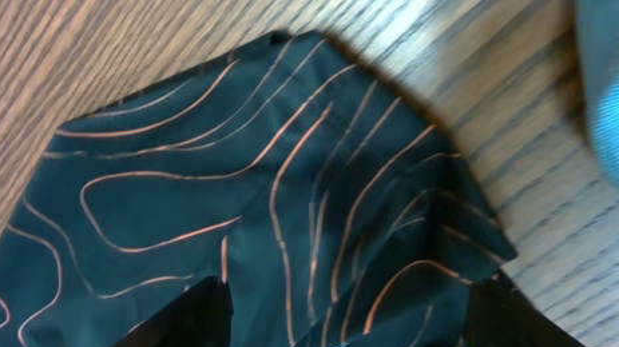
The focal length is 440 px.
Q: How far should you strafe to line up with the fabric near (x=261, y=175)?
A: 3.1 cm left
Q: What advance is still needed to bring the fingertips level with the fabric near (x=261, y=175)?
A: 6.3 cm
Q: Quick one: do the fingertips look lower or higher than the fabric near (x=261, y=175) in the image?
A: lower
